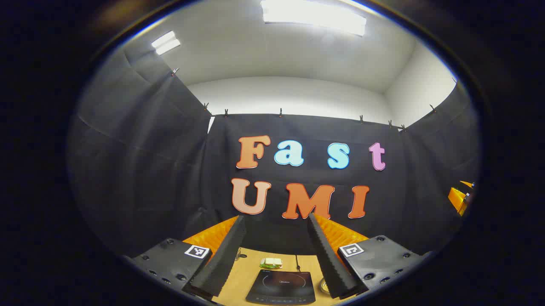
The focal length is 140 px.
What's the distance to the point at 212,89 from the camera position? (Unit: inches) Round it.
86 in.
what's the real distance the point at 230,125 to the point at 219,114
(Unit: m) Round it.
Best guess: 0.25 m.
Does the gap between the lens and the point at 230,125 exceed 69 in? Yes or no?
No
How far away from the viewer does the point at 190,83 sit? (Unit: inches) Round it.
About 86 in.
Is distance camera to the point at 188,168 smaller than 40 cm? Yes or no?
No
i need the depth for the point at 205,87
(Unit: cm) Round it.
220 cm.
